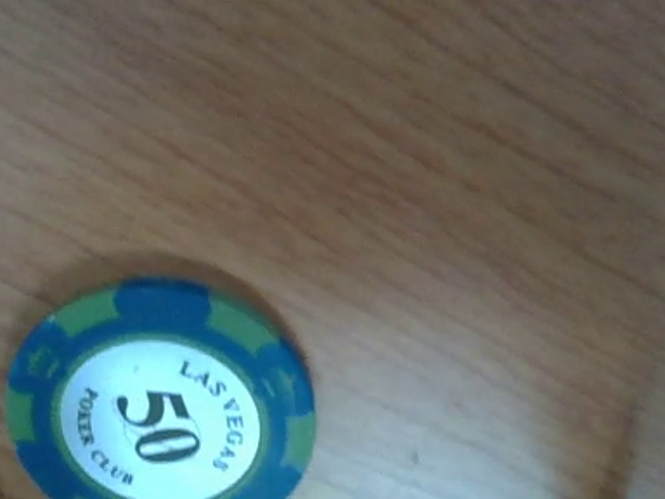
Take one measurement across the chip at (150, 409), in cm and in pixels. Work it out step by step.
Actual size: about 3.9 cm
Edges: (6, 409), (312, 409)
Apparent size = 312 - 6 = 306 px
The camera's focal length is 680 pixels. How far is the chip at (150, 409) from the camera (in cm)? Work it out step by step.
Depth = focal length * actual size / apparent size = 680 * 3.9 / 306 = 8.7 cm
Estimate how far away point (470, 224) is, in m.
0.078
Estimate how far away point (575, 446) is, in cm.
9.2
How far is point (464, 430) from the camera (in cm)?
9.1
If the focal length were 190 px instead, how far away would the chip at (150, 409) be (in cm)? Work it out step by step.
Depth = focal length * actual size / apparent size = 190 * 3.9 / 306 = 2.4 cm
